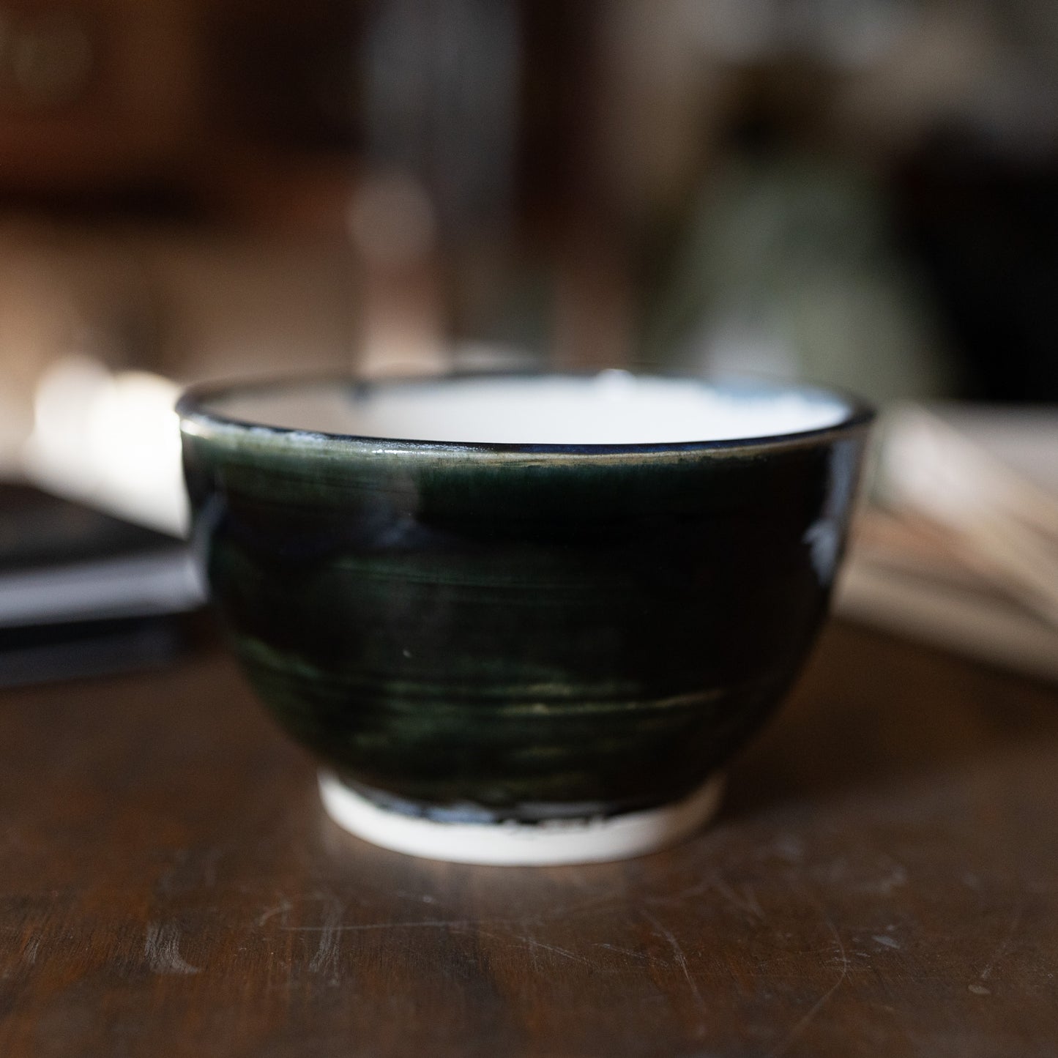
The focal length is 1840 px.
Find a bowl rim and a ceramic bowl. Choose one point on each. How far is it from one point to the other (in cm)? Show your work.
Bowl rim: at (356, 441), depth ≈ 32.5 cm
Ceramic bowl: at (522, 589), depth ≈ 32.9 cm
Difference in the image plane ≈ 3.9 cm
Depth difference = 32.9 − 32.5 = 0.4 cm
Straight-line distance = √(difference in the image plane² + depth difference²) = √(3.9² + 0.4²) = 3.9 cm
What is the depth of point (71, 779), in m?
0.406
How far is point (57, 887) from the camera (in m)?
0.353
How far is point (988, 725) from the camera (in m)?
0.450
